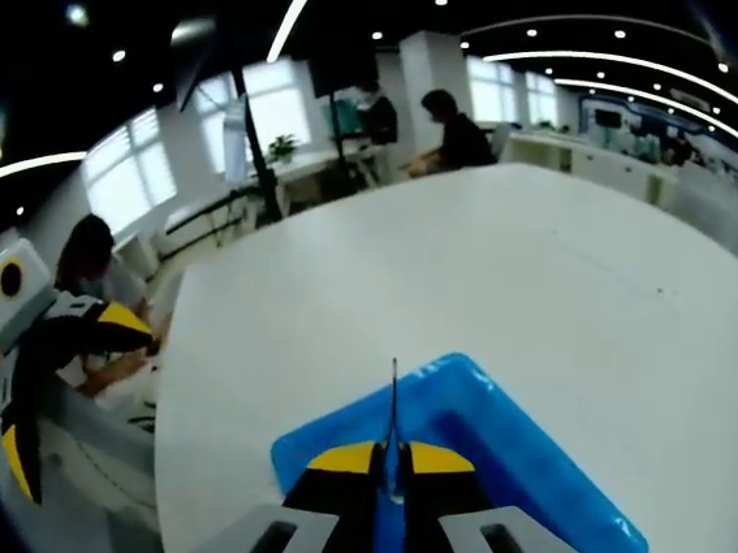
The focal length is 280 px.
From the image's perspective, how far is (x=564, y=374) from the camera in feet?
0.56

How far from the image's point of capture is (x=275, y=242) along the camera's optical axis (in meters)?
0.53

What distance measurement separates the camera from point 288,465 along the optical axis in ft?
0.36

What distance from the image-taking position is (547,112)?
12.578 ft

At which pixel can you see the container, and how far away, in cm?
(530,470), 9.8 cm

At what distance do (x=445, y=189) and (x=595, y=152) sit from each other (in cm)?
213.7

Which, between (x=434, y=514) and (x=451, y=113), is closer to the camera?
(x=434, y=514)

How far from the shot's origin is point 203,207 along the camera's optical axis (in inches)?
22.86

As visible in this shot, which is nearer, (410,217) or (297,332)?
(297,332)

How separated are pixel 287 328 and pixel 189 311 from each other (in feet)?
0.69

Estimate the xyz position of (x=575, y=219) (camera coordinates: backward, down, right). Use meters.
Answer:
(-0.410, -0.122, 0.388)

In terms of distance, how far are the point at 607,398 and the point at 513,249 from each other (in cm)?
24.7

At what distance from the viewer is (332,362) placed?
23.4cm

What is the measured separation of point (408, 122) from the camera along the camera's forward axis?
3545mm

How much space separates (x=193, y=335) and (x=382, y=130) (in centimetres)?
200.3

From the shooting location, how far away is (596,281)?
0.25m

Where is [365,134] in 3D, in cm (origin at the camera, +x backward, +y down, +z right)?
(-161.5, -91.9, -3.9)

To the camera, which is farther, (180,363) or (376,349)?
(180,363)

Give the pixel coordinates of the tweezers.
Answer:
(393, 405)
